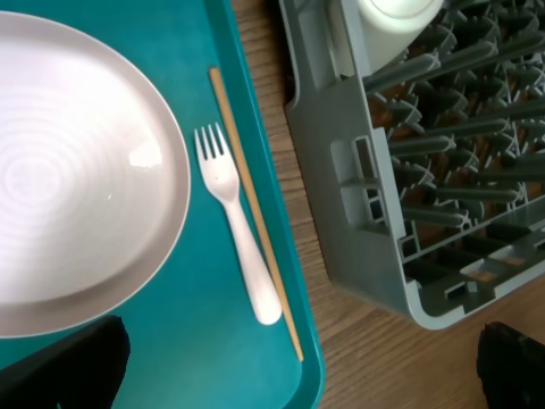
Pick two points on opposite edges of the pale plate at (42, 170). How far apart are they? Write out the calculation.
Physical size ≈ 18.4 cm
Edges: (65, 25), (65, 328)
Size in the image = 328 − 25 = 303 px
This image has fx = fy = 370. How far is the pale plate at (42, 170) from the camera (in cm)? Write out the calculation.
Depth = focal length × physical size / size in the image = 370 × 18.4 / 303 = 22.5 cm
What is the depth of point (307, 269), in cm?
30.9
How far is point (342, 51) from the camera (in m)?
0.22
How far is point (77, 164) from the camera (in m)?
0.23
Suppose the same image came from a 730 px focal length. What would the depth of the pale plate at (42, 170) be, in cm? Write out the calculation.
Depth = focal length × physical size / size in the image = 730 × 18.4 / 303 = 44.3 cm
